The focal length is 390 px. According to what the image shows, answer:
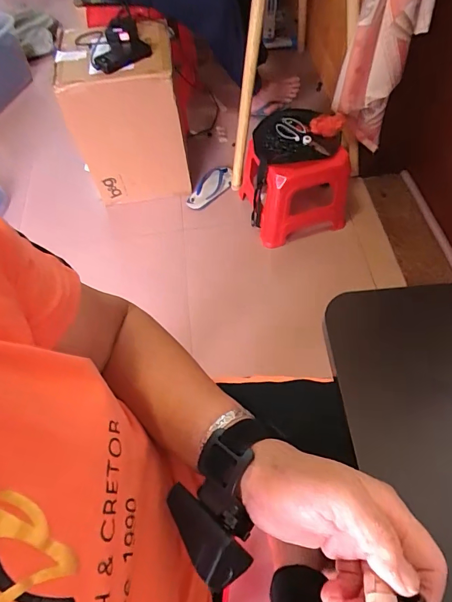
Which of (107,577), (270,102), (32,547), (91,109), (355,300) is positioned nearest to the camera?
(32,547)

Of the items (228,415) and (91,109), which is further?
(91,109)

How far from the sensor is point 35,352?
22.1 cm

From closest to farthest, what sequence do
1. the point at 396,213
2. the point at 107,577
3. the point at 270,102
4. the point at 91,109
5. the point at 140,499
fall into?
the point at 107,577 → the point at 140,499 → the point at 91,109 → the point at 396,213 → the point at 270,102

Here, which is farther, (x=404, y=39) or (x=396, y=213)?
(x=396, y=213)

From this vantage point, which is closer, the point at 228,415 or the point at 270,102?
the point at 228,415

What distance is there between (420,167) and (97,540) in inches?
60.41

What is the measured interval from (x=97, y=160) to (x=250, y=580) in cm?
132.2

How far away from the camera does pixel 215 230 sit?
4.753 ft

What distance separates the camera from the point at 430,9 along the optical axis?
925mm

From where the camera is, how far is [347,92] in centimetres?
118.3

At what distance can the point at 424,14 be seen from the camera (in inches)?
36.37

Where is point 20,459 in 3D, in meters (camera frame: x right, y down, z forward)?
(-0.106, 0.082, 0.199)

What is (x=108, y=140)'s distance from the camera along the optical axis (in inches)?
51.60

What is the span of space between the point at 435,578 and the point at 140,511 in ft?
0.580

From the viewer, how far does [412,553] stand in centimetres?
21.2

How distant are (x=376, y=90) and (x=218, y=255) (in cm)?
71.3

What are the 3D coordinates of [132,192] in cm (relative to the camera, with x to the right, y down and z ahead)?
(-35.5, -41.0, 145.9)

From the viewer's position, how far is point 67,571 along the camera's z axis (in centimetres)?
19.6

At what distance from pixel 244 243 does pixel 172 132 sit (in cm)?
44.6

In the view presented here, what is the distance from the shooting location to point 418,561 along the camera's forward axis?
21.1cm

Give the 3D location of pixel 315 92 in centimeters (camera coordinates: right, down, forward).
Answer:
(44.4, -102.9, 190.1)

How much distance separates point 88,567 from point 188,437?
10.2 centimetres
